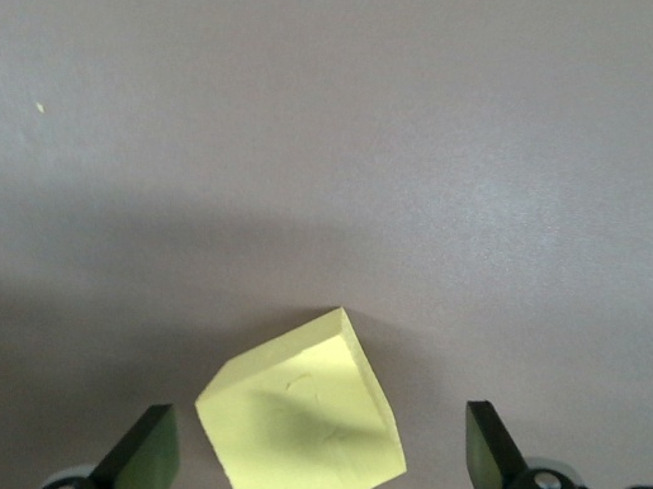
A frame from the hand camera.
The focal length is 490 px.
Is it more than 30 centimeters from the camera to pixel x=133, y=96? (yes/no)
No.

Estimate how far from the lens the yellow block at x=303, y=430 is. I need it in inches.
7.4

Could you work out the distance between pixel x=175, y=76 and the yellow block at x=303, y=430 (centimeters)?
17.1

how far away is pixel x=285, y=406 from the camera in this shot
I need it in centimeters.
18.7

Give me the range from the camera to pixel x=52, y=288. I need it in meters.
0.243

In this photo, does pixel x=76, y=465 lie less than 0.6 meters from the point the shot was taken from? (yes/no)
Yes.

